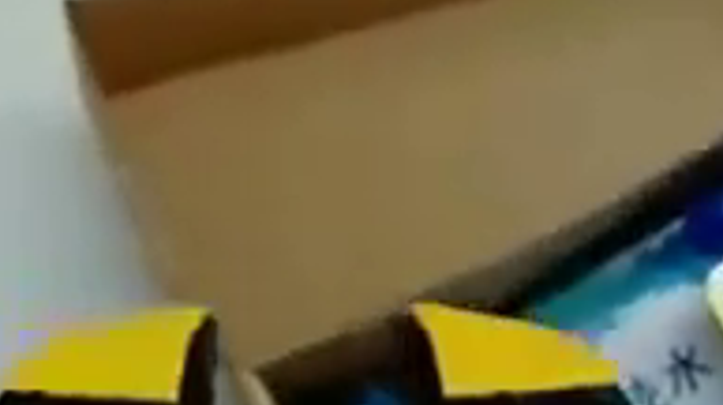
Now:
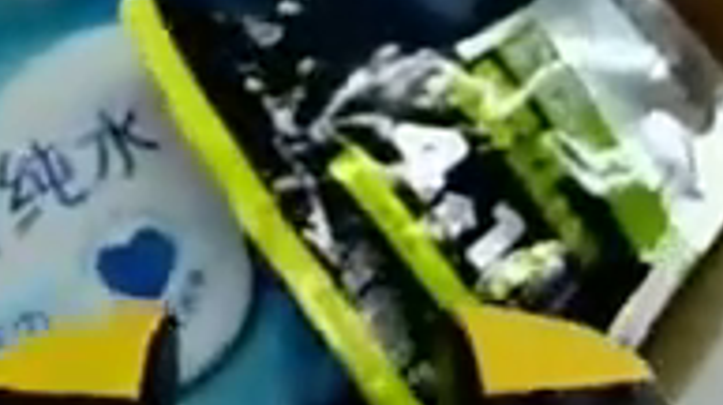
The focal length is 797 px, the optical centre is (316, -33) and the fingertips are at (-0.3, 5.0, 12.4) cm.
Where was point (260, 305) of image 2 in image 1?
out of view
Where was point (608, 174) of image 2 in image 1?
out of view
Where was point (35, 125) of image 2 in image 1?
[631, 366]
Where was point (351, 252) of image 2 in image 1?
out of view
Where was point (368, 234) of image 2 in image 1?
out of view
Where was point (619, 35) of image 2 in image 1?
out of view
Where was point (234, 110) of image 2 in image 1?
out of view
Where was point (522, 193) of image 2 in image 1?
out of view
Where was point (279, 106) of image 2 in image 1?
out of view
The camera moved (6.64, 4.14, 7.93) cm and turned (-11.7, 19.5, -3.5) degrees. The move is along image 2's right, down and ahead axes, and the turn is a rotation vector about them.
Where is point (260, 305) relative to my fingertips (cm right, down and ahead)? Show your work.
Same point in image 1: out of view, so can't triangulate
Depth: about 14.6 cm
Right of the camera: about -1.1 cm
Down from the camera: about 6.6 cm
From the fingertips = (right, down, depth) - fingertips = (-1.1, 6.6, 14.6) - (-0.3, 5.0, 12.4) = (-0.8, 1.6, 2.2) cm
If I closed now, would that point be between the fingertips? no
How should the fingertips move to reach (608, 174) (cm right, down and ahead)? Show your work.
Same point in image 1: out of view, so can't triangulate
Depth: about 17.3 cm
Right of the camera: about 6.8 cm
Down from the camera: about 4.8 cm
From the fingertips = (right, down, depth) - fingertips = (6.8, 4.8, 17.3) - (-0.3, 5.0, 12.4) = (7.1, -0.2, 4.9) cm
If I closed now, would that point be between the fingertips? no
